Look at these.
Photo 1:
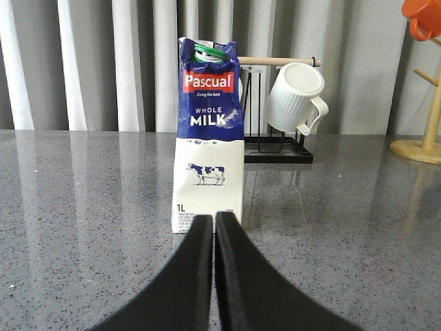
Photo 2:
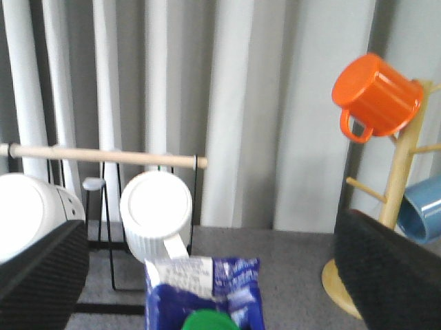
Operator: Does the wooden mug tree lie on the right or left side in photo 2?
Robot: right
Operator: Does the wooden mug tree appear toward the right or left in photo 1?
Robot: right
